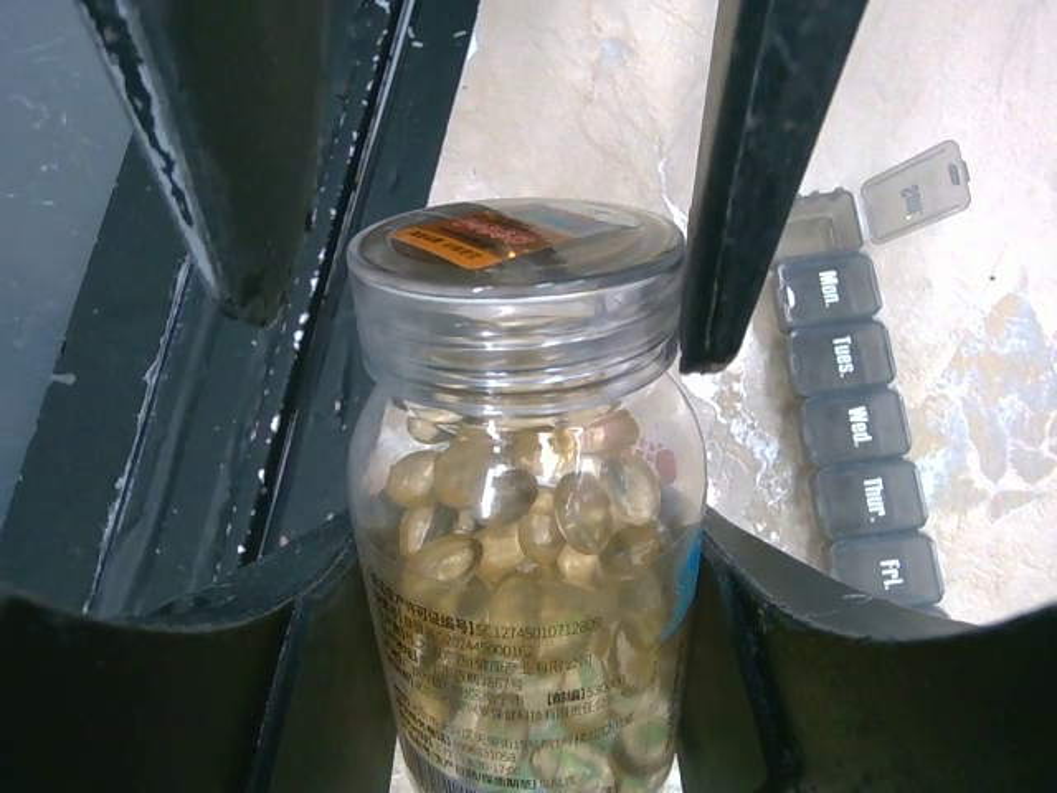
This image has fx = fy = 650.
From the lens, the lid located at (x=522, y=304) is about 2.5 inches away.
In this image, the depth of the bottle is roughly 2.8 inches.
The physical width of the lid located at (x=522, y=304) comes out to 1.4 inches.
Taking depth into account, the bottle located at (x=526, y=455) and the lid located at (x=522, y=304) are 0.7 inches apart.
